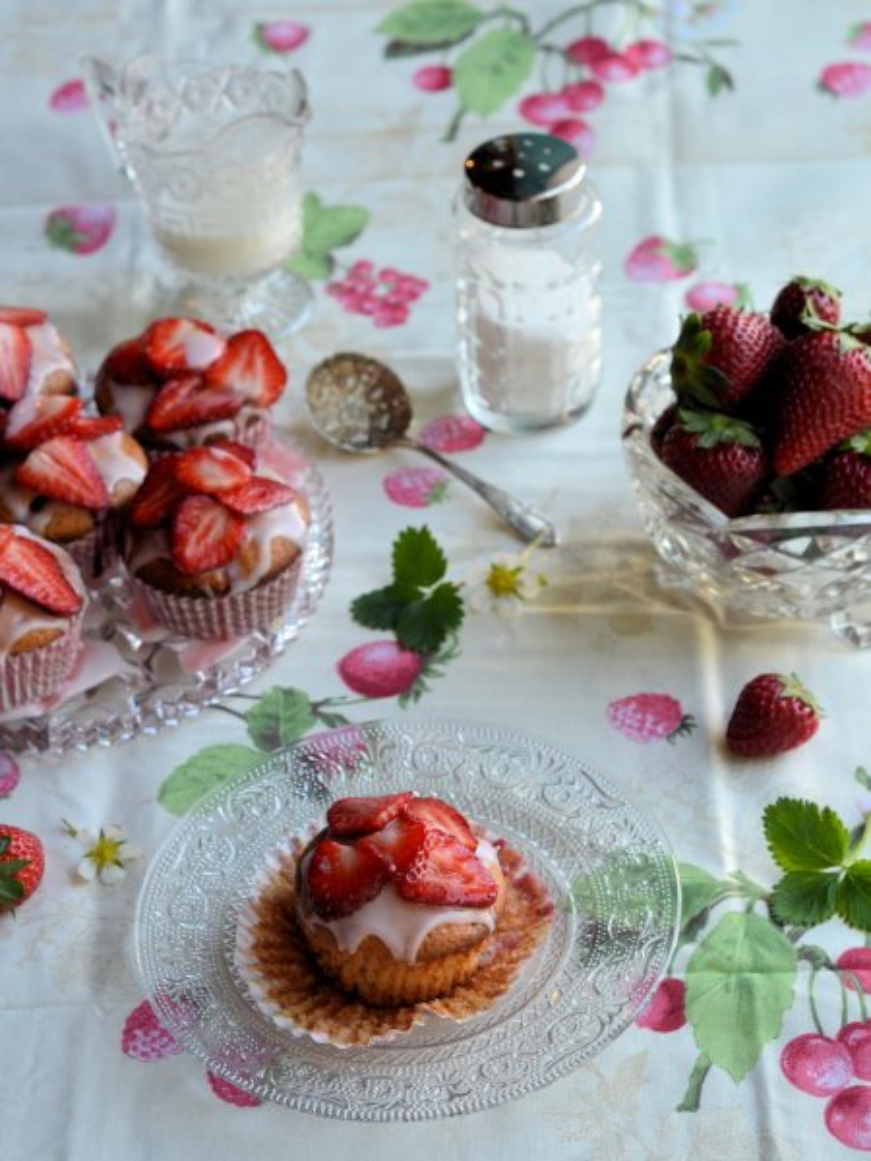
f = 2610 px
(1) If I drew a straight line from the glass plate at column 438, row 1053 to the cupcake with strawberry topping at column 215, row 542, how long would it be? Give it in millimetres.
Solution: 234 millimeters
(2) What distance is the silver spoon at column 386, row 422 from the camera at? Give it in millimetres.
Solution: 1090 millimeters
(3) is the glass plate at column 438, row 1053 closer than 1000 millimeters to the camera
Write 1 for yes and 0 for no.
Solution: 1
